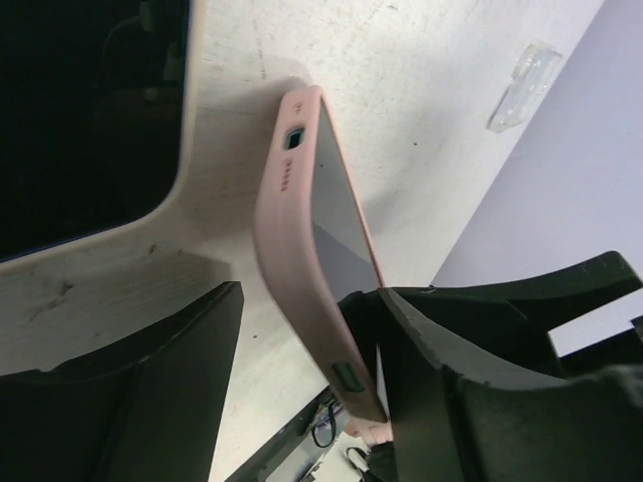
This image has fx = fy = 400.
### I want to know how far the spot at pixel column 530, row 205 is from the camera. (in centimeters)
63.8 centimeters

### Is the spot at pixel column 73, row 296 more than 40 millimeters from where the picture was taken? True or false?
true

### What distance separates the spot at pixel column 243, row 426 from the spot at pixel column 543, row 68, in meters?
0.447 meters

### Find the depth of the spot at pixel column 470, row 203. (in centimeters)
54.8 centimeters

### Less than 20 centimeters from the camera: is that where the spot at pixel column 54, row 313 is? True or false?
true

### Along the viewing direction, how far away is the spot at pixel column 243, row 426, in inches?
11.1 inches

